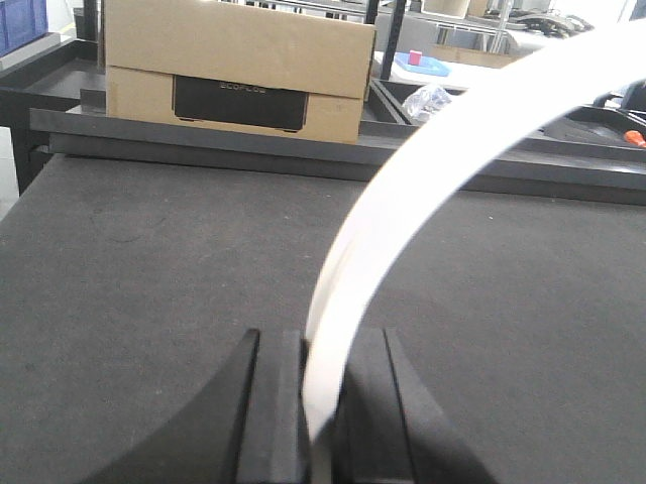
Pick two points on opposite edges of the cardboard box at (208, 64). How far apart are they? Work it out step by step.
Physical span ≈ 45.2 cm
Edges: (106, 53), (366, 81)
Span in the image = √((366 − 106)² + (81 − 53)²) = 262 px
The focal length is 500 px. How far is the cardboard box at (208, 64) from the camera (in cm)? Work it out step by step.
Depth = focal length × physical span ÷ span in the image = 500 × 45.2 ÷ 262 = 86.3 cm
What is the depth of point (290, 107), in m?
0.92
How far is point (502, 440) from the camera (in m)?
0.50
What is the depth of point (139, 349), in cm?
53.1
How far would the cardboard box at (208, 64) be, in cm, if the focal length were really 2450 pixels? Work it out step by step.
Depth = focal length × physical span ÷ span in the image = 2450 × 45.2 ÷ 262 = 422.7 cm
